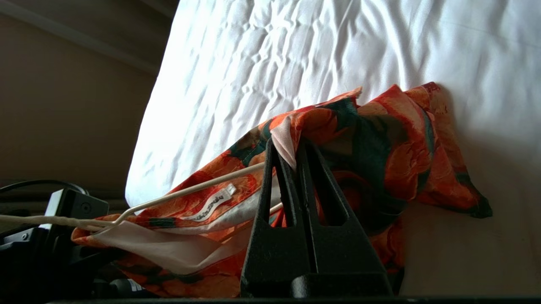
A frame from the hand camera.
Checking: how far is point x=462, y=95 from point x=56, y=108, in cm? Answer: 155.2
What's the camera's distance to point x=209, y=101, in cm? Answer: 59.9
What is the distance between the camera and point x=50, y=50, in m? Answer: 1.194
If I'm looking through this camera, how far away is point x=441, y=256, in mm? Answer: 292
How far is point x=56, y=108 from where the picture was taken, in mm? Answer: 1257
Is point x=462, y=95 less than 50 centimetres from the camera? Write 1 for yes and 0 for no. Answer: 1
